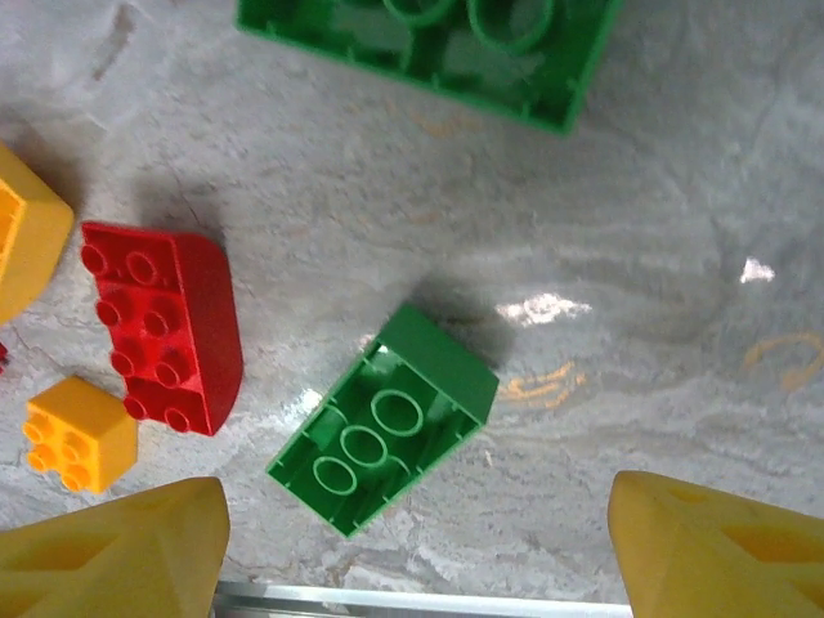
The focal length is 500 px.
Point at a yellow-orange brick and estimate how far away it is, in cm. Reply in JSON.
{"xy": [81, 431], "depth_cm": 17.6}
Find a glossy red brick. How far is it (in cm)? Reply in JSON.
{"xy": [164, 282], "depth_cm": 13.3}
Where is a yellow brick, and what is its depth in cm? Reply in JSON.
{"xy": [35, 219], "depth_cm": 13.7}
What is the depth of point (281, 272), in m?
0.140
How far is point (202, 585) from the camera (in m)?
0.083
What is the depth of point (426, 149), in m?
0.113
